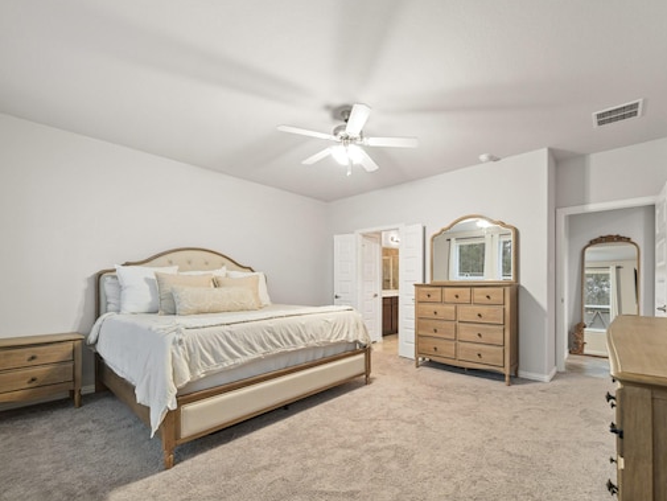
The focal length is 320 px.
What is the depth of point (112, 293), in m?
3.318
